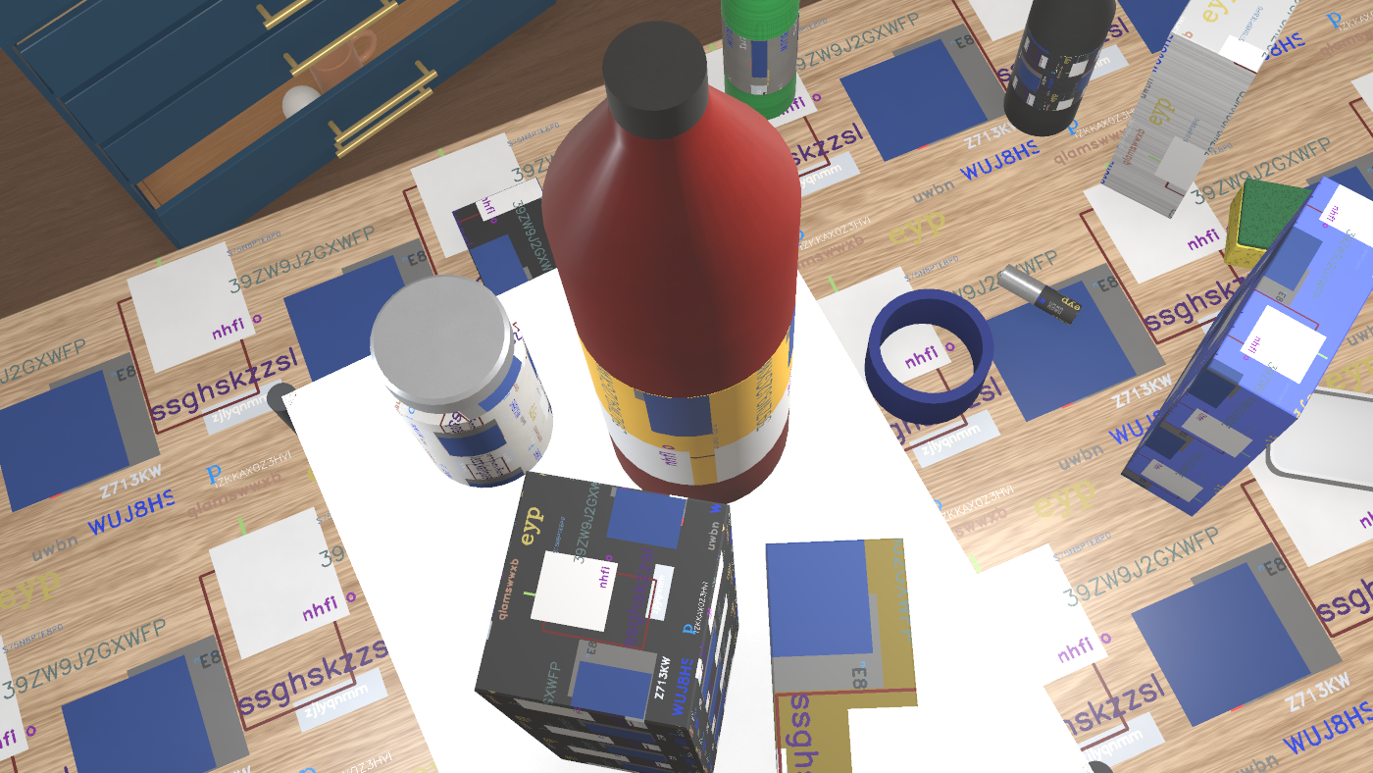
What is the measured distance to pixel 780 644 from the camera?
62.7 centimetres

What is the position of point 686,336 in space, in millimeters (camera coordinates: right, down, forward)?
(0, -17, 476)

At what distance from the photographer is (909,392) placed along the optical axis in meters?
1.031

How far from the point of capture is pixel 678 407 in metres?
0.541

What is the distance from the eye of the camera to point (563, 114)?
118.5cm

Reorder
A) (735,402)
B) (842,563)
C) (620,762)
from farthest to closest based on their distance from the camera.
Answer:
(842,563) → (620,762) → (735,402)

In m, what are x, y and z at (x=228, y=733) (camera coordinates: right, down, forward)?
(-0.332, 0.251, 1.016)

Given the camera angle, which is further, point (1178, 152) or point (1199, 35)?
point (1178, 152)

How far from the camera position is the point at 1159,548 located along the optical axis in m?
1.030

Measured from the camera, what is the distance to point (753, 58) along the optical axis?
1089mm

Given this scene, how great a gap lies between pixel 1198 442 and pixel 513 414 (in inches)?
20.65

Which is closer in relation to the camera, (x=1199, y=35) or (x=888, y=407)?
(x=1199, y=35)

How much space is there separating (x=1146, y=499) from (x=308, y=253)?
0.689 metres

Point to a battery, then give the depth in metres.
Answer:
(1039, 294), 1.087 metres

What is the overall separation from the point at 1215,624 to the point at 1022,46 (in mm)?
456

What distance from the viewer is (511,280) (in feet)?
3.618

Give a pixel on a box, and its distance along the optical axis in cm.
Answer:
[1193,97], 98.4 cm

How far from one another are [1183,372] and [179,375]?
2.572ft

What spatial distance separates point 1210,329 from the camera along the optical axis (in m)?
1.065
